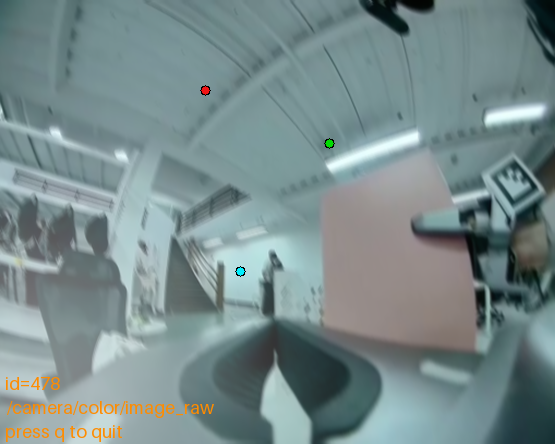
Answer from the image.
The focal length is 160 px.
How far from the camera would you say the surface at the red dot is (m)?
1.40m
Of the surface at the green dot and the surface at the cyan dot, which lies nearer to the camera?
the surface at the green dot
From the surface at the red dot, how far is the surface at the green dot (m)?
1.66m
